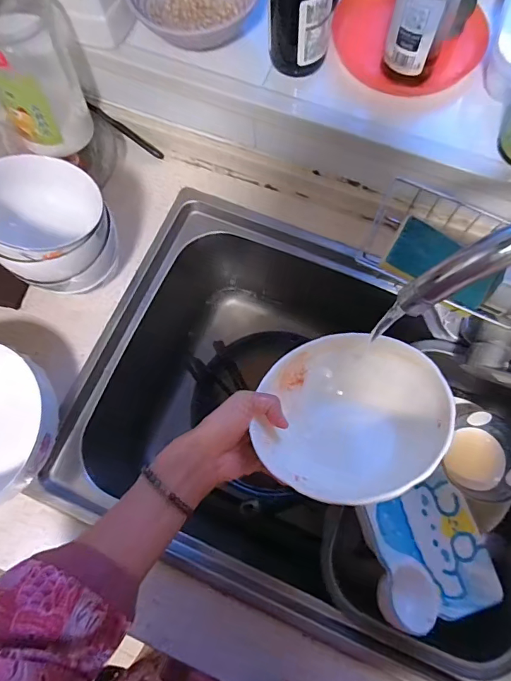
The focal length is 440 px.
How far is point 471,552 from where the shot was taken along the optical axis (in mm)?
528

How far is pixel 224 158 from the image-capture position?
2.063 feet

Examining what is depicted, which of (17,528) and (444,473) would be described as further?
(444,473)

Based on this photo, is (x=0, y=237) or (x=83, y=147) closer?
(x=0, y=237)

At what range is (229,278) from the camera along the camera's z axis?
72.7 cm

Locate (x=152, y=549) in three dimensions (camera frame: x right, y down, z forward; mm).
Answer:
(-87, 175, 370)

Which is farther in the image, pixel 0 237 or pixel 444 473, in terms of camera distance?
pixel 444 473

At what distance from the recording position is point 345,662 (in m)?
0.47

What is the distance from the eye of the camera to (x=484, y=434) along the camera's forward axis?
55.5 cm

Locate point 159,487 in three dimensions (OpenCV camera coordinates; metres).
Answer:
(-0.082, 0.127, 0.378)

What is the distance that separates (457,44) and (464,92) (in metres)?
0.07

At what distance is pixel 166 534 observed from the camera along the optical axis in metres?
0.38

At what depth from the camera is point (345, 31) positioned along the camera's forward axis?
55.9 centimetres

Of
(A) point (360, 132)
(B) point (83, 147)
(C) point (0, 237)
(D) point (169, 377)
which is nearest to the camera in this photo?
(C) point (0, 237)

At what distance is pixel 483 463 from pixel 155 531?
41.1 centimetres

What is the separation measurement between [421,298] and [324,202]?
0.36m

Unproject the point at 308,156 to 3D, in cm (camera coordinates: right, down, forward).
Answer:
(7.0, -24.5, 57.9)

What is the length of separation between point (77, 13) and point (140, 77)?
0.09 m

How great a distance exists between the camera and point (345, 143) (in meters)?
0.55

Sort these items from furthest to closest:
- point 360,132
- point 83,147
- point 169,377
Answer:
point 169,377 → point 83,147 → point 360,132

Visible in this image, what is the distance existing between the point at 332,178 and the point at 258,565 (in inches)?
23.04

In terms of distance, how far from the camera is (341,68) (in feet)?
1.76

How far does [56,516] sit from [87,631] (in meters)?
0.22
